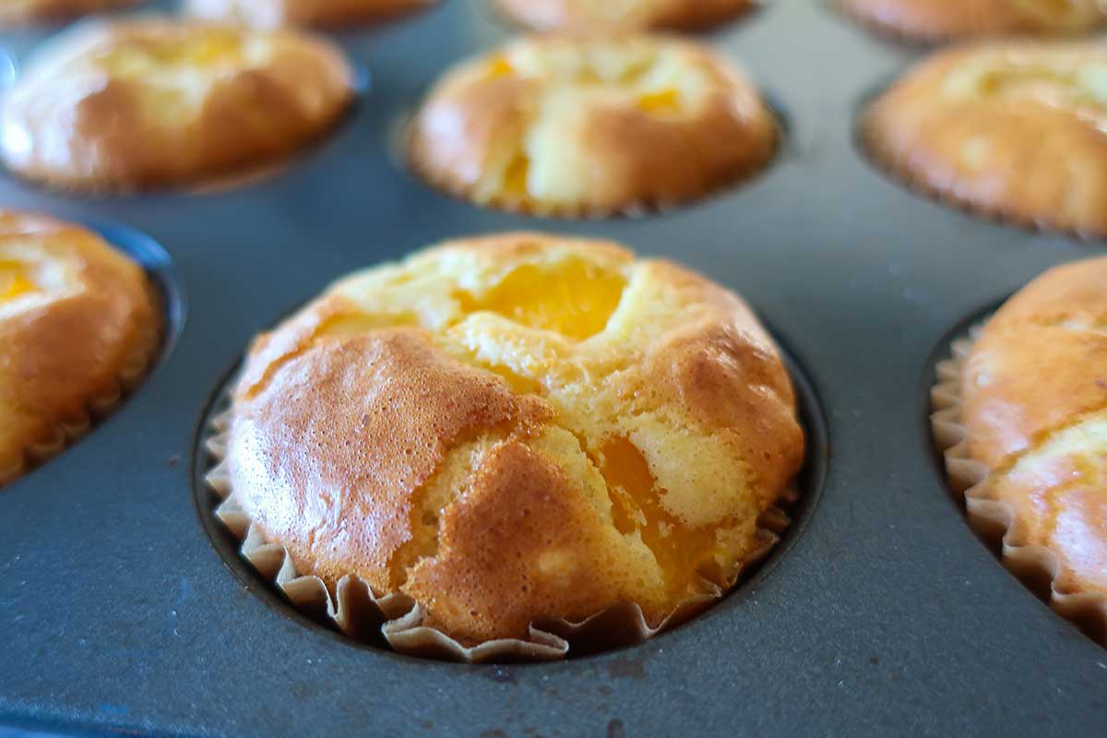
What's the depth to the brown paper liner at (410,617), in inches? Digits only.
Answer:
5.7
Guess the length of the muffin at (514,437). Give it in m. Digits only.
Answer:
0.069
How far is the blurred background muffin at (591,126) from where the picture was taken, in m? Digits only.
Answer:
0.221
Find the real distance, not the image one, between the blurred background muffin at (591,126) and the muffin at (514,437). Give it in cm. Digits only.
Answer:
8.5
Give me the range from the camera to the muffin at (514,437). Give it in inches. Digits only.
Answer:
6.0
